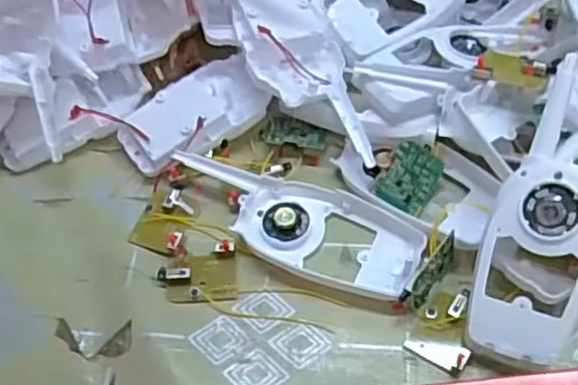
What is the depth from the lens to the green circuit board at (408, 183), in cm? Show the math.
Edge pixels: (431, 146), (390, 205)
Physical span across the line of sight ~ 4.5 cm
Span in the image = sqrt((431 - 390)**2 + (205 - 146)**2) = 72 px
Focal length ~ 680 px
Distance = focal length * physical span / span in the image = 680 * 4.5 / 72 = 42.5 cm
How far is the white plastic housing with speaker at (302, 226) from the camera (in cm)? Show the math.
Edge pixels: (177, 161), (426, 233)
Physical span across the line of sight ~ 15.8 cm
Span in the image = sqrt((426 - 177)**2 + (233 - 161)**2) = 259 px
Distance = focal length * physical span / span in the image = 680 * 15.8 / 259 = 41.5 cm
